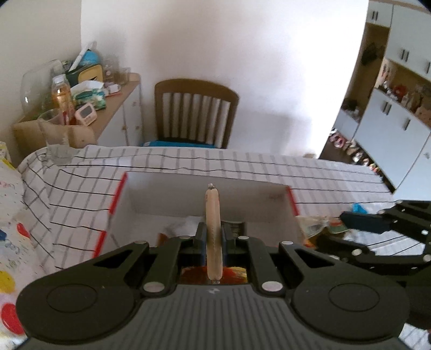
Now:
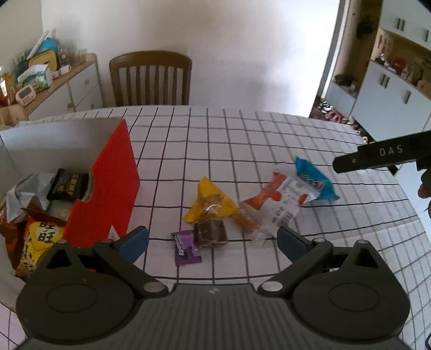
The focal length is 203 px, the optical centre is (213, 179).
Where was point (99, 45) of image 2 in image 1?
[142, 65]
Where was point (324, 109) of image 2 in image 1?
hidden
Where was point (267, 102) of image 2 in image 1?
[291, 135]
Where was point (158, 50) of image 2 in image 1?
[205, 81]
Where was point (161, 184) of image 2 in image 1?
hidden
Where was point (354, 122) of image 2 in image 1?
[356, 144]
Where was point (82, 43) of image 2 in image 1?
[125, 61]
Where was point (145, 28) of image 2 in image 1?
[193, 57]
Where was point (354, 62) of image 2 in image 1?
[357, 87]
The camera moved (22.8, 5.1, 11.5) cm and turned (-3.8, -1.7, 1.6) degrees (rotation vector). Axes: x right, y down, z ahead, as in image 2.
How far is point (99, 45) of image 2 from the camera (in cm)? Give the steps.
In image 1: (142, 65)
Lens distortion: too large to triangulate
Depth ≈ 71.7 cm
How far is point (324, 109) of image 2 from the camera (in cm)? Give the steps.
In image 1: hidden, so can't triangulate
Depth ≈ 222.2 cm
